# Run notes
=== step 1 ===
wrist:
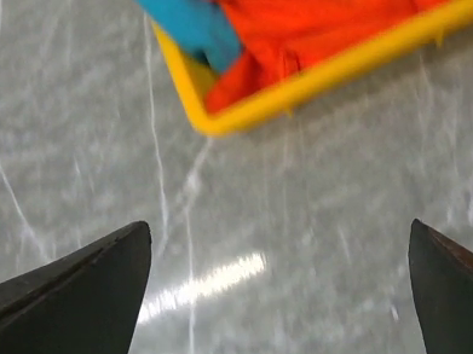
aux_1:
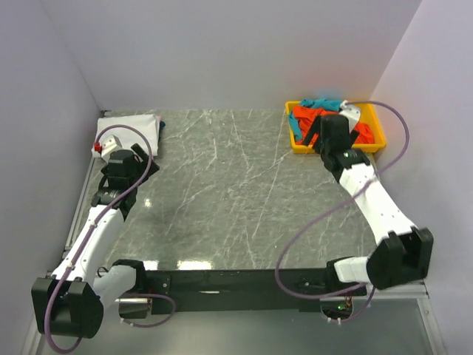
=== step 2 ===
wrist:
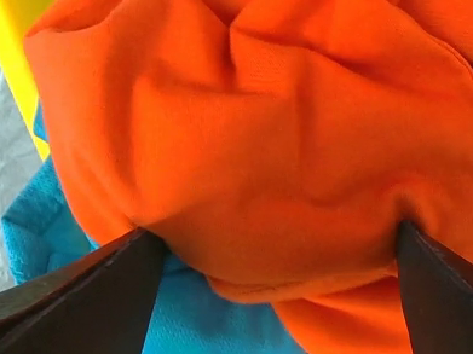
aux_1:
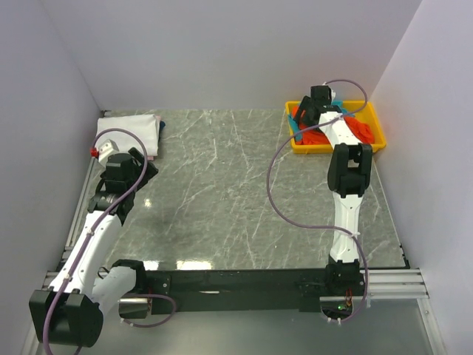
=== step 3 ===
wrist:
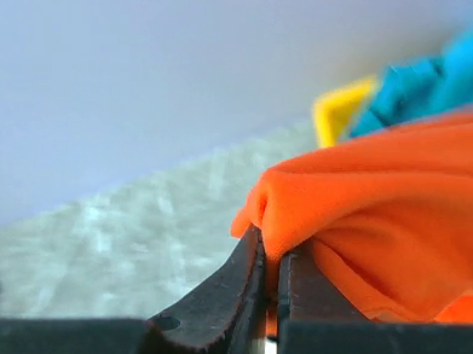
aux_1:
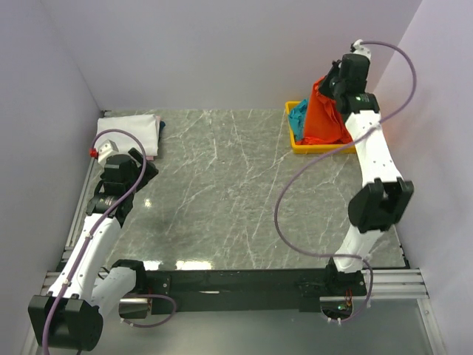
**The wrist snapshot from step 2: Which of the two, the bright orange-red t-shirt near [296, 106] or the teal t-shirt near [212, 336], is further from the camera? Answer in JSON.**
{"estimate": "teal t-shirt"}

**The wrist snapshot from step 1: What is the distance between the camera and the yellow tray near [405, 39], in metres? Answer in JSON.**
{"estimate_m": 0.302}

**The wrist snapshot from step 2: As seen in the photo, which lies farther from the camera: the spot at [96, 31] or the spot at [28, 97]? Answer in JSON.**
{"estimate": "spot at [28, 97]"}

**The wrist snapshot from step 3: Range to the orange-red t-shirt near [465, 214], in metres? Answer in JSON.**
{"estimate_m": 0.159}

